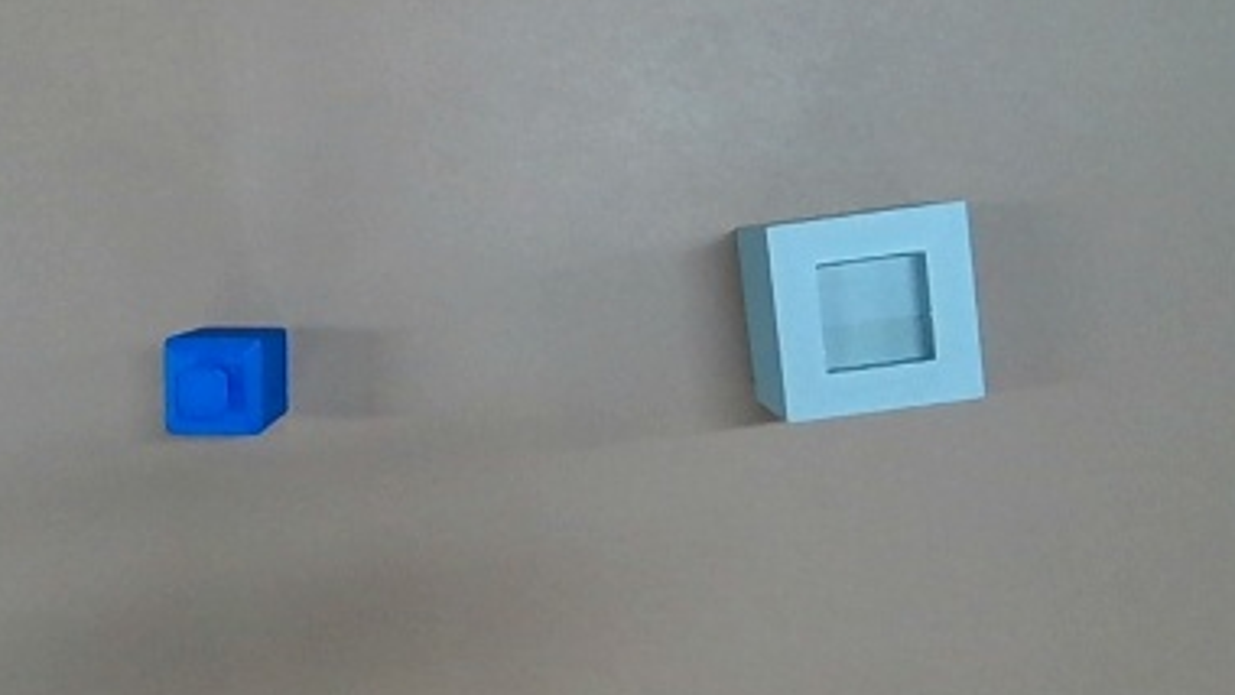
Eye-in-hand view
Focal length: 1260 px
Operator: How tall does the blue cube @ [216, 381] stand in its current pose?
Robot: It's 7.6 centimetres tall.
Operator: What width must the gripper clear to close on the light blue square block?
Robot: 10.2 centimetres or so.
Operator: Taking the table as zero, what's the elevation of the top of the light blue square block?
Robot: Its top is 7.8 centimetres up.
